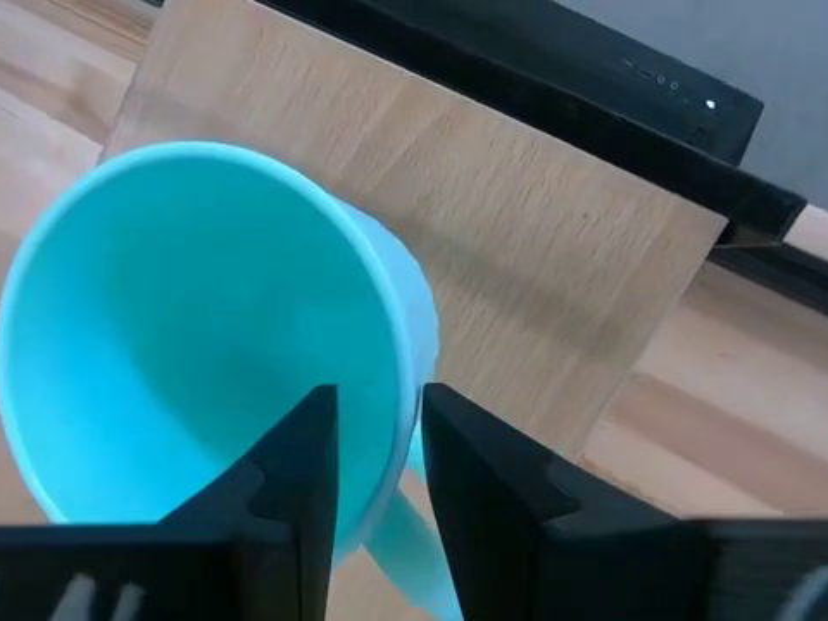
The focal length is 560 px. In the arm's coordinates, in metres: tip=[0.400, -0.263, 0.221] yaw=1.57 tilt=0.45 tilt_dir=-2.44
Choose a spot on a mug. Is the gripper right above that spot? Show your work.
Mug: pixel (202, 328)
Going straight down, the gripper lands at: (438, 363)
Error right in the picture ≈ -0.052 m
Error up in the picture ≈ 0.014 m
Picture right, in the arm's axes = (cos(yaw), sin(yaw)) = (cos(1.57), sin(1.57)) = (0.001, 1.000)
Picture up, in the arm's axes = (-sin(yaw), cos(yaw)) = (-1.000, 0.001)
Move = error right · picture right + error up · picture up = -0.052 · (0.001, 1.000) + 0.014 · (-1.000, 0.001) = (-0.014, -0.052) m
Target = tip + move = (0.400, -0.263) + (-0.014, -0.052) = (0.386, -0.315) m
Length of the move = √((-0.014)² + (-0.052)²) = 0.054 m
Lined up (within 0.02 m)? 0.054 ≥ 0.02, so no
